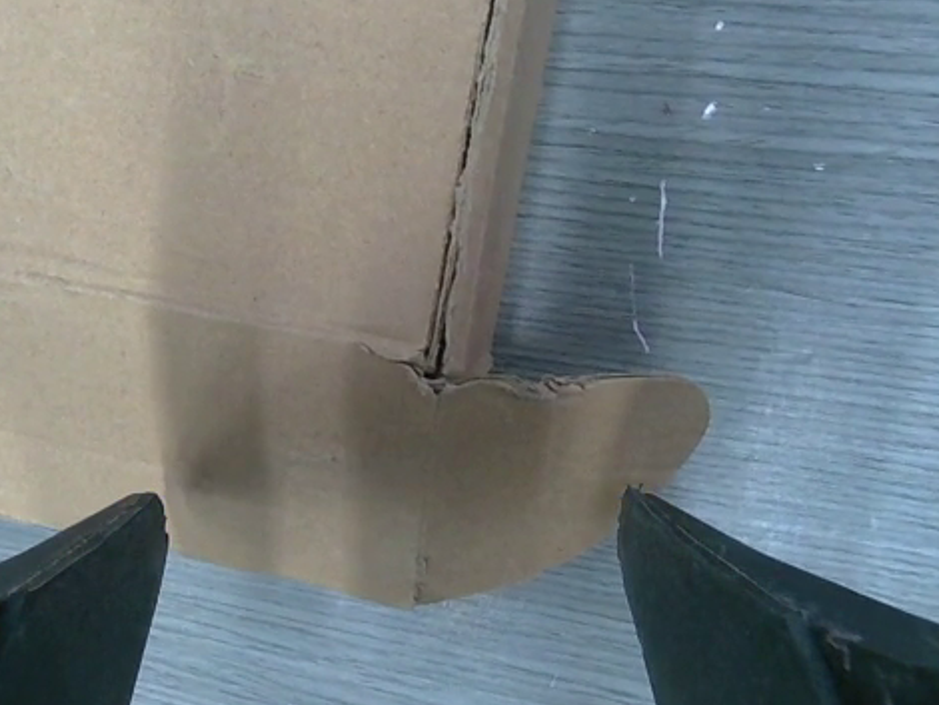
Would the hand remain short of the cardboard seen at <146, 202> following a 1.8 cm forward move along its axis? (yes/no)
Yes
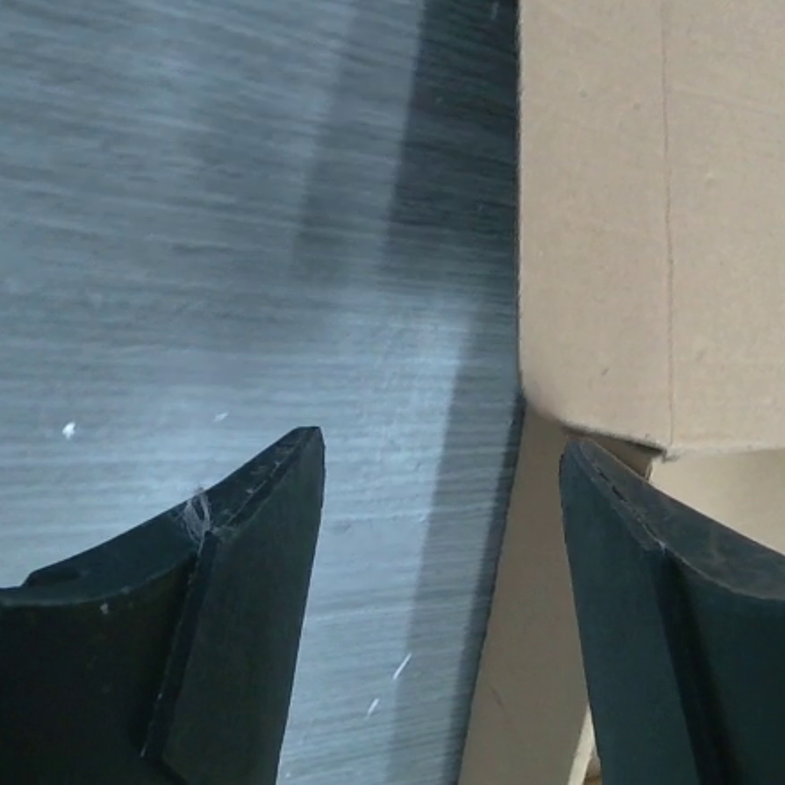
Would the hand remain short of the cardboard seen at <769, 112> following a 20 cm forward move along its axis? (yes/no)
No
